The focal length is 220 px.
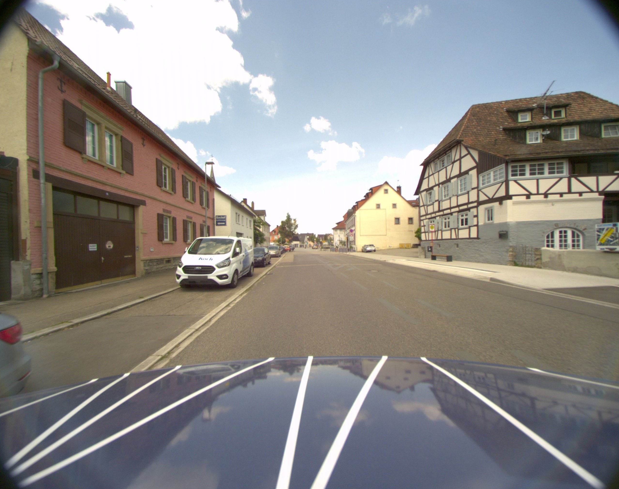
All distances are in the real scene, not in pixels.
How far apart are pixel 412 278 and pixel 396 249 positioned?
3044 centimetres

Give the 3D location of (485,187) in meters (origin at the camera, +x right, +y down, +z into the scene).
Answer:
(11.23, -3.59, 13.90)

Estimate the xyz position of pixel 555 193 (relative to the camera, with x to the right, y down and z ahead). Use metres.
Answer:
(13.50, -2.77, 11.96)

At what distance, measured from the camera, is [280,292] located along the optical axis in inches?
309

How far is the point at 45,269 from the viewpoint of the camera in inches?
261

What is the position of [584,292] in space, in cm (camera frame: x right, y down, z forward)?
(869, 150, 685)

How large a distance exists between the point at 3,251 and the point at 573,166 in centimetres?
2605

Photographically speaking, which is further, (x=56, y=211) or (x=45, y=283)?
(x=56, y=211)

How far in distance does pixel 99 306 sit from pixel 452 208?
20.5 meters

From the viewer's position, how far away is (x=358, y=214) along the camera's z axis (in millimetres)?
43743

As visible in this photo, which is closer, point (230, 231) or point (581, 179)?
point (581, 179)

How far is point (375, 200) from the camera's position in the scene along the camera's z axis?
4372 centimetres

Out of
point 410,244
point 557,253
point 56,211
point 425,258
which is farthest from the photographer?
point 410,244

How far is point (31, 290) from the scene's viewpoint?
252 inches

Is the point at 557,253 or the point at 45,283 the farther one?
the point at 557,253

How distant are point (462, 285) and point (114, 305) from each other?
11825mm

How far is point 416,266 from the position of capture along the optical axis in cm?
1496

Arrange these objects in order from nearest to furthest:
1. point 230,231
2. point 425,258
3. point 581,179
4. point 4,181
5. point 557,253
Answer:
point 4,181 < point 557,253 < point 581,179 < point 425,258 < point 230,231

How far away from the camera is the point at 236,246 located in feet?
29.1

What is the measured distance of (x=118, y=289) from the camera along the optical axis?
28.0 feet

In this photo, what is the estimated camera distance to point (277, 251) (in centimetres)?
2917

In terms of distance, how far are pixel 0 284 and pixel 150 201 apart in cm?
679

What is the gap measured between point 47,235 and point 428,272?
16.4 meters
